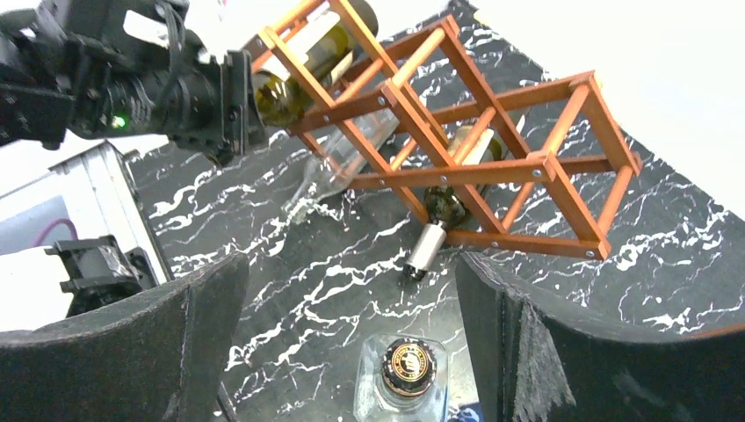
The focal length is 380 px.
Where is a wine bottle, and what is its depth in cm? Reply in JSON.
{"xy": [332, 56], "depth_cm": 47.0}
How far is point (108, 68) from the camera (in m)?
0.248
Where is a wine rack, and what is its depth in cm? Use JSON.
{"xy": [536, 166], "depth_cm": 31.3}
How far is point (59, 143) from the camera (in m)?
0.248
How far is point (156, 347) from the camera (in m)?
0.084
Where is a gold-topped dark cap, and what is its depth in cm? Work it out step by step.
Location: (409, 364)
Edge pixels: (408, 338), (408, 396)
Size in the image = 396 - 338 = 58 px
Real size ≈ 3.0 cm
Depth = focal length · real size / size in the image = 380 · 3.0 / 58 = 19.7 cm
